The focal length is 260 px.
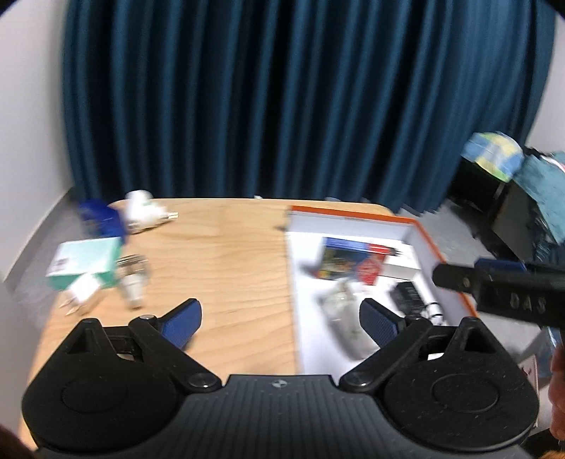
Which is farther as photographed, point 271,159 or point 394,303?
point 271,159

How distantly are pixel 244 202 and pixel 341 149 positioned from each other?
0.74 metres

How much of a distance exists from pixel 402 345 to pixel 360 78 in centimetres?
109.8

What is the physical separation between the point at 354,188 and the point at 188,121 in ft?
2.56

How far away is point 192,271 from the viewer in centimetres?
33.6

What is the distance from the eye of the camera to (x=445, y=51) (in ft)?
2.59

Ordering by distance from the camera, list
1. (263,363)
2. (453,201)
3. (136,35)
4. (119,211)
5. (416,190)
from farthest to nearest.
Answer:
(453,201), (416,190), (136,35), (119,211), (263,363)

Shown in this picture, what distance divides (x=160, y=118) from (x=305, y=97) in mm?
537

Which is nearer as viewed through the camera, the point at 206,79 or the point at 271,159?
the point at 206,79

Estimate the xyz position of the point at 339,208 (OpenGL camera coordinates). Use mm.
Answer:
(112, 61, -520)

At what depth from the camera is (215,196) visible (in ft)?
3.33

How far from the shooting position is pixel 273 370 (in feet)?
0.80

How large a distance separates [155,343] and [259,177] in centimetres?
104.1

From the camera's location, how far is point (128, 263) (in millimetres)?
292

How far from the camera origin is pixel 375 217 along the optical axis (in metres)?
0.43

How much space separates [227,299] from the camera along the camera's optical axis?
310mm

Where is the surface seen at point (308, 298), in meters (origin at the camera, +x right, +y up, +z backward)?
(0.031, -0.075, -0.329)

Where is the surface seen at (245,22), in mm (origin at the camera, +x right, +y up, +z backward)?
(-133, 748, -682)

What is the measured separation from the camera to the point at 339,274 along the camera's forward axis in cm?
34.9

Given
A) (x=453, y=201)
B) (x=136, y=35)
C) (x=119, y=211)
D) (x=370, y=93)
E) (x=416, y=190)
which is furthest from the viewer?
(x=453, y=201)

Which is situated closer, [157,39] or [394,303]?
[394,303]

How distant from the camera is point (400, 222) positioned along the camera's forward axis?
435 mm

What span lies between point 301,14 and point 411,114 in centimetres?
61.7
